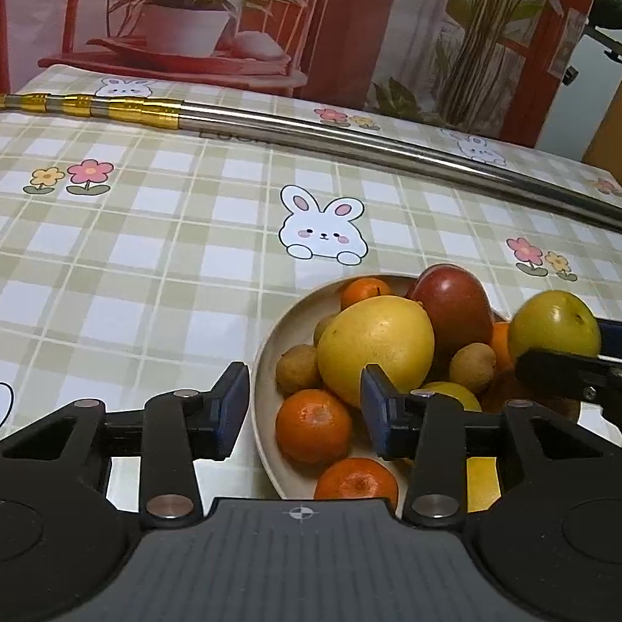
Input: Does the small orange fruit at [312, 426] fit in 7 cm of space side to side? (Y/N)
Output: Y
Input: Report the point-to-point distance between the fruit plate at [296, 480] and the small orange fruit at [312, 426]. (Unit: centimetres) Reply in plain English.
Output: As the crow flies, the fruit plate at [296, 480] to the small orange fruit at [312, 426] is 3.1 cm.
Input: From this vantage point, how far off is the fruit plate at [296, 480], in centimetres? Reply in plain English.
Output: The fruit plate at [296, 480] is at a depth of 20.4 cm.
